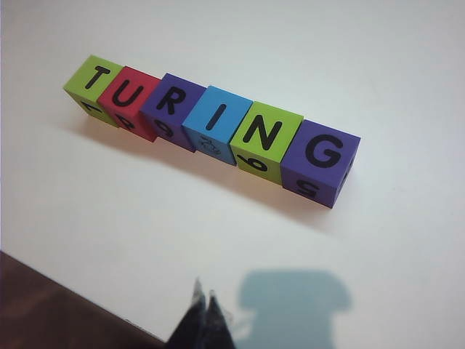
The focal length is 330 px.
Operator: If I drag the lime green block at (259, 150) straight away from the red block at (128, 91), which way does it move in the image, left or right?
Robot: right
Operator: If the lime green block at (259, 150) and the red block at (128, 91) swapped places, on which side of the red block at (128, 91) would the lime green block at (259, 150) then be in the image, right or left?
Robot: left
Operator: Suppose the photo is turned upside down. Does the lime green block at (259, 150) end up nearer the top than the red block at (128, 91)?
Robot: yes
